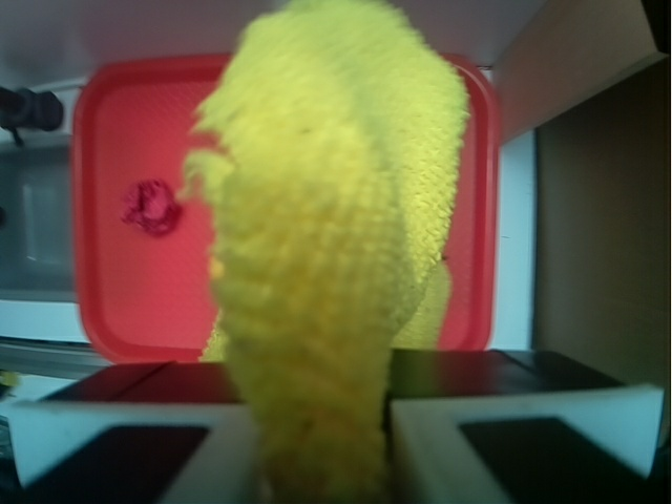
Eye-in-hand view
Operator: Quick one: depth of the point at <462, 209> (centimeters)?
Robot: 32.0 cm
